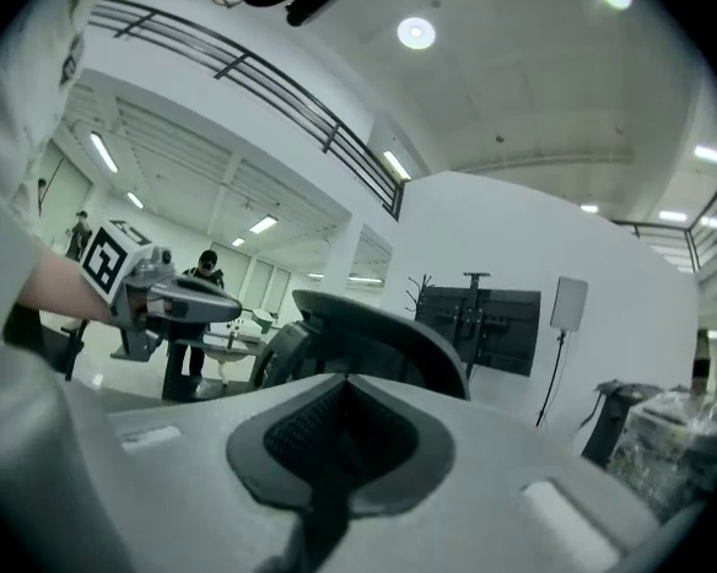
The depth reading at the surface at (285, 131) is 1.4 m.
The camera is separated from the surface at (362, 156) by 2.4 m.
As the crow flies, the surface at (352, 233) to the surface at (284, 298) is 4.2 m.
